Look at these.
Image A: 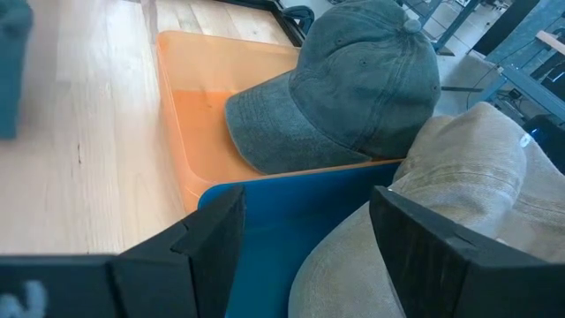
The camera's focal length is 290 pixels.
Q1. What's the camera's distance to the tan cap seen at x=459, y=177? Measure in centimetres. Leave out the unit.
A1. 17.1

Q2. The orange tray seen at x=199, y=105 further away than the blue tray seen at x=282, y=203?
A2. yes

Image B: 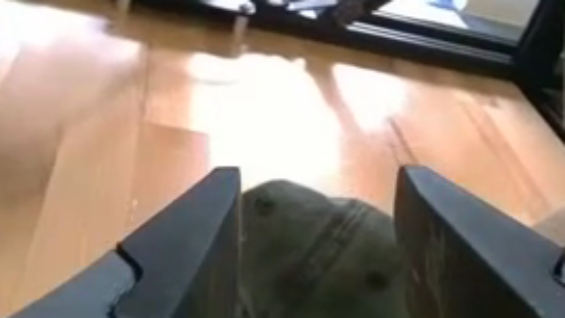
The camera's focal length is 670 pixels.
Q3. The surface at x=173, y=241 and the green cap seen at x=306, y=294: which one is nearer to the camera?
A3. surface at x=173, y=241

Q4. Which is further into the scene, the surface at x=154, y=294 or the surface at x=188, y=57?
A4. surface at x=188, y=57

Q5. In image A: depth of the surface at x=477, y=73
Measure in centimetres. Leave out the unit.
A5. 360.5

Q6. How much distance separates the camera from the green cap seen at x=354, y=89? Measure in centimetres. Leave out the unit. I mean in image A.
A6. 25.0

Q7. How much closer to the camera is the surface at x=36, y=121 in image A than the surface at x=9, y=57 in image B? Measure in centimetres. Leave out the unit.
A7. 23.0

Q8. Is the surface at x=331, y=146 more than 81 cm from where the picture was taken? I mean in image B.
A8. no

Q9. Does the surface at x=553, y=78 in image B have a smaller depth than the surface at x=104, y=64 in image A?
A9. no

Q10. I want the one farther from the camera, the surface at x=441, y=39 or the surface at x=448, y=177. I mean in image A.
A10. surface at x=441, y=39

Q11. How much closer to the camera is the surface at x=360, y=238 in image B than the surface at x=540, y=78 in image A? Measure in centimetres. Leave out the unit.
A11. 200.8

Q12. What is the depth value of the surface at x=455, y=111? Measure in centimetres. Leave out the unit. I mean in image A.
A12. 264.8

